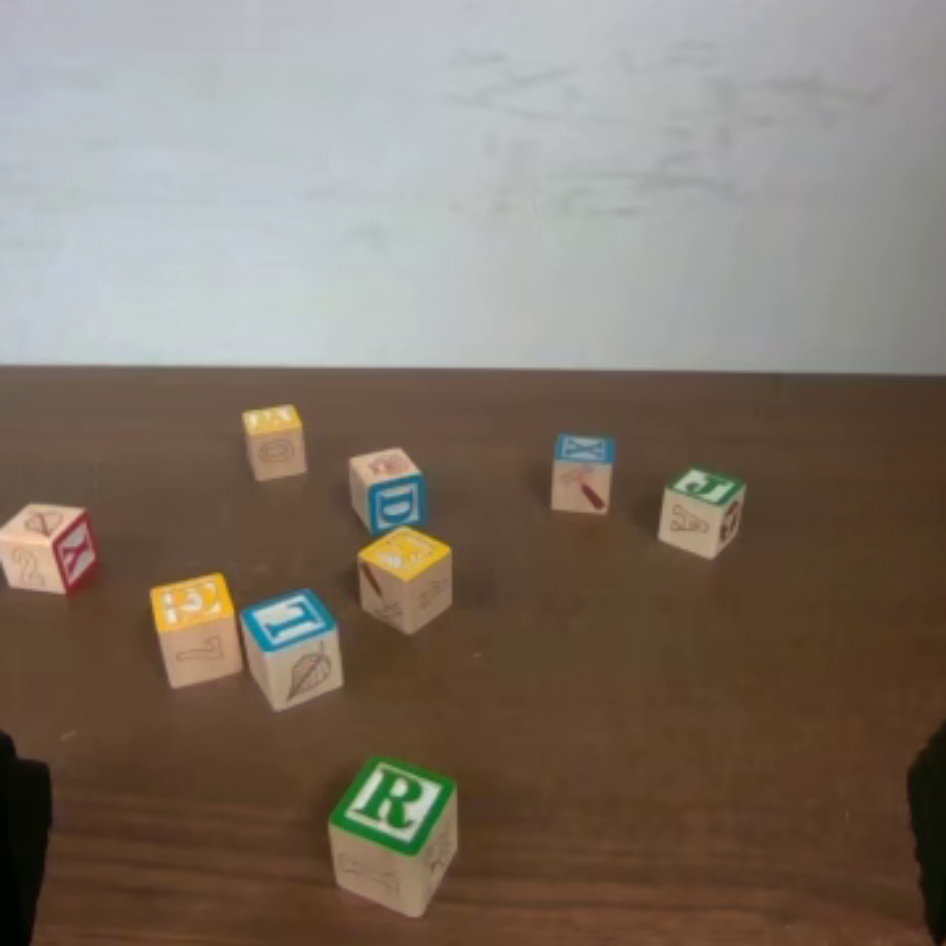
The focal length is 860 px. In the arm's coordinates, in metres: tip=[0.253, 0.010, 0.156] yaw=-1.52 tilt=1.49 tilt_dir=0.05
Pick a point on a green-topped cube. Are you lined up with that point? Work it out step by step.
Green-topped cube: pixel (392, 815)
Going straight down, the gripper lands: below the picture
Offset right in the picture ≈ -0.019 m
Offset up in the picture ≈ 0.106 m
Picture right, in the arm's axes = (cos(yaw), sin(yaw)) = (cos(-1.52), sin(-1.52)) = (0.051, -0.999)
Picture up, in the arm's axes = (-sin(yaw), cos(yaw)) = (0.999, 0.051)
Move = offset right × picture right + offset up × picture up = -0.019 × (0.051, -0.999) + 0.106 × (0.999, 0.051) = (0.105, 0.024) m
Target = tip + move = (0.253, 0.010) + (0.105, 0.024) = (0.358, 0.034) m
Distance to move = √(0.105² + 0.024²) = 0.108 m
Lined up (within 0.02 m)? 0.108 ≥ 0.02, so no
